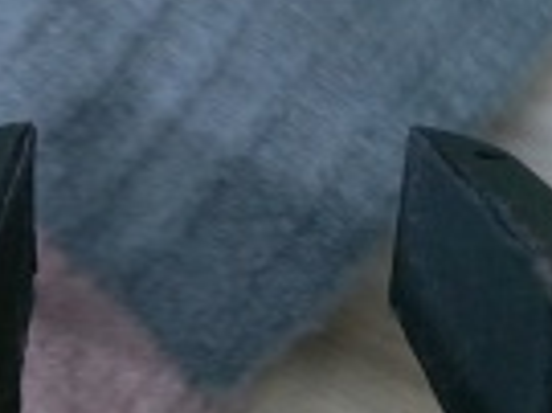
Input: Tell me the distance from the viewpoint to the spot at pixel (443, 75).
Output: 13.6 centimetres.
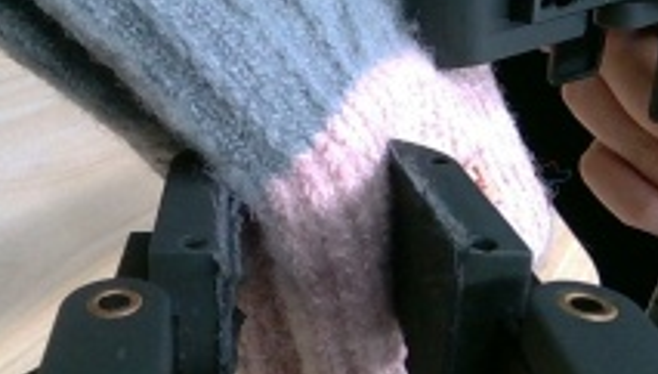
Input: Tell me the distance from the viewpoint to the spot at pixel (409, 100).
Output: 12.2 centimetres.
